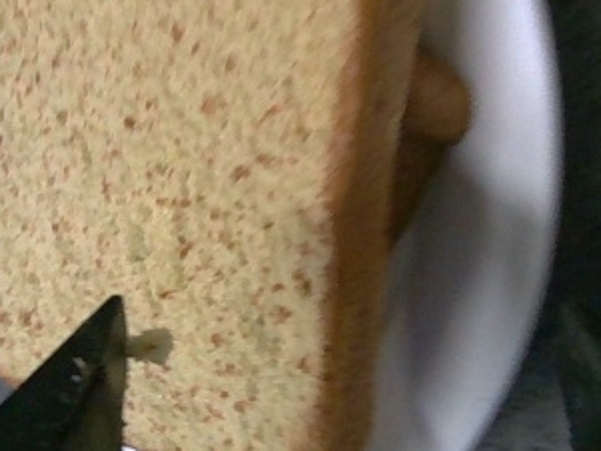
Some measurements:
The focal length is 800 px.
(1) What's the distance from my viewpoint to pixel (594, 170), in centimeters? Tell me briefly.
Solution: The depth of pixel (594, 170) is 15.4 centimeters.
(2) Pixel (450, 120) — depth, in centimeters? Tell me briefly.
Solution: The camera is separated from pixel (450, 120) by 14.8 centimeters.
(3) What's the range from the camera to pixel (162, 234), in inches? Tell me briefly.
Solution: Pixel (162, 234) has a depth from the camera of 6.5 inches.
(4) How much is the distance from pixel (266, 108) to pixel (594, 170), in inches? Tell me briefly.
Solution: In the real scene, pixel (266, 108) and pixel (594, 170) are separated by 2.5 inches, point to point.
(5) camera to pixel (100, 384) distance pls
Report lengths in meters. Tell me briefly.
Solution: In this image, the depth of pixel (100, 384) is roughly 0.093 meters.
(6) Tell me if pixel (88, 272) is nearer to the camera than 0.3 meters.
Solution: Yes
